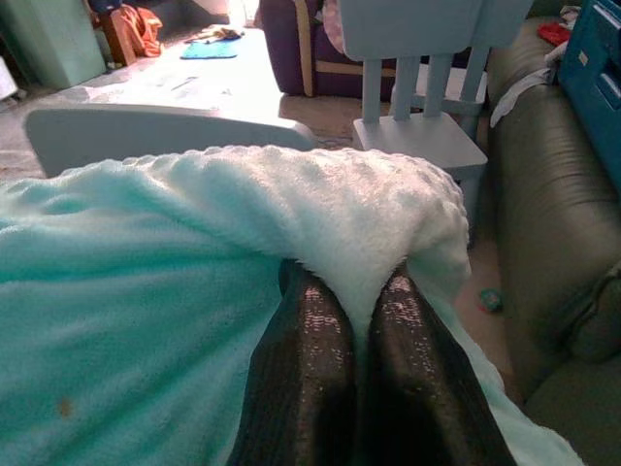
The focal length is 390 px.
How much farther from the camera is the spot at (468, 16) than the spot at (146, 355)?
0.813 metres

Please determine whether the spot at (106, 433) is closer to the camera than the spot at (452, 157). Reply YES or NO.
YES

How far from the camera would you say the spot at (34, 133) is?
0.435 metres

